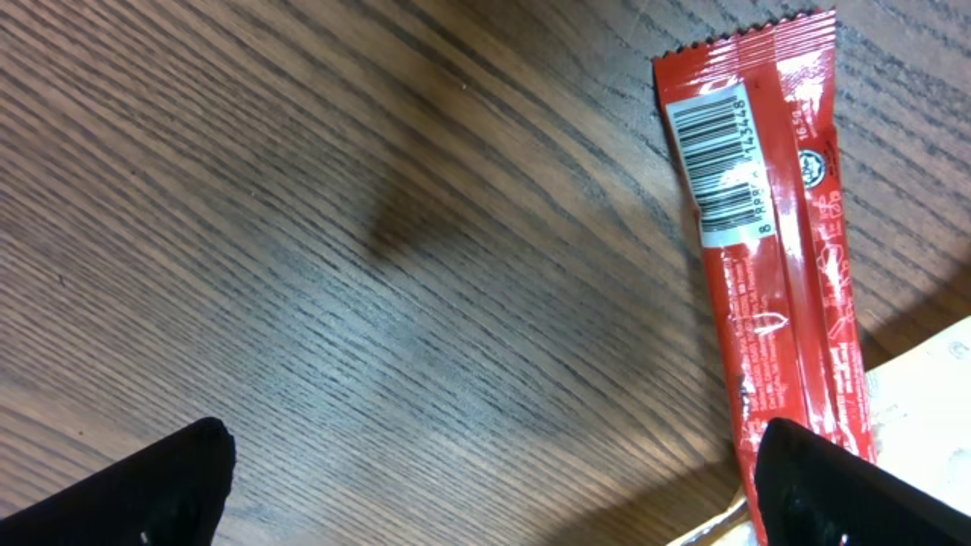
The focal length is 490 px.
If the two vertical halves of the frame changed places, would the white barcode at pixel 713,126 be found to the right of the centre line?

No.

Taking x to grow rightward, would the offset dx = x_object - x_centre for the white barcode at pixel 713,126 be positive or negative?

Positive.

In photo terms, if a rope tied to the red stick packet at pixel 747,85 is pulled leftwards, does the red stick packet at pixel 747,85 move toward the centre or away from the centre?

Toward the centre.

